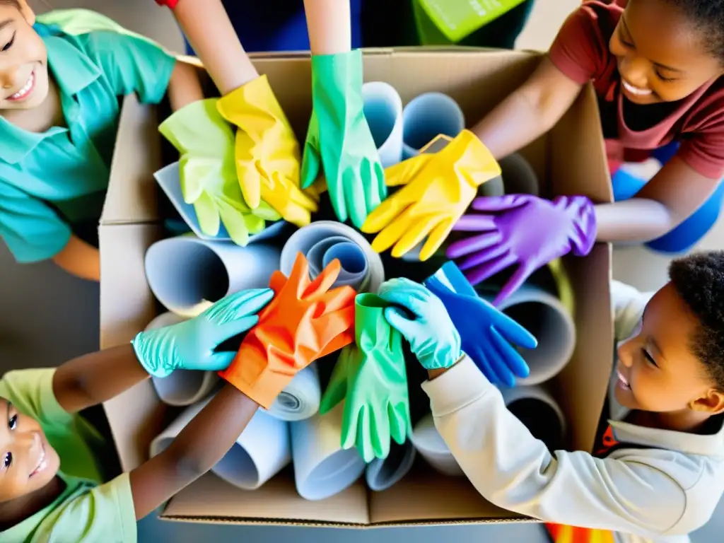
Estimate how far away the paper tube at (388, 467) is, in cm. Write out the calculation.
Edges: (367, 485), (414, 447)
Real size ~ 8.2 cm
Size in pixels = sqrt((414 - 367)**2 + (485 - 447)**2) = 60 px
Focal length ~ 560 px
Depth = focal length * real size / size in pixels = 560 * 8.2 / 60 = 76.5 cm
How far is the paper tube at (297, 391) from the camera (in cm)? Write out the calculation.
Edges: (315, 363), (270, 415)
Real size ~ 8.3 cm
Size in pixels = sqrt((315 - 270)**2 + (415 - 363)**2) = 69 px
Depth = focal length * real size / size in pixels = 560 * 8.3 / 69 = 67.4 cm
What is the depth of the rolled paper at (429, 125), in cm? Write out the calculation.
Edges: (417, 96), (417, 153)
Real size ~ 7.6 cm
Size in pixels = 153 - 96 = 57 px
Depth = focal length * real size / size in pixels = 560 * 7.6 / 57 = 74.7 cm
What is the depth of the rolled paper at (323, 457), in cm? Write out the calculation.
Edges: (310, 417), (337, 493)
Real size ~ 10.3 cm
Size in pixels = sqrt((337 - 310)**2 + (493 - 417)**2) = 81 px
Depth = focal length * real size / size in pixels = 560 * 10.3 / 81 = 71.2 cm
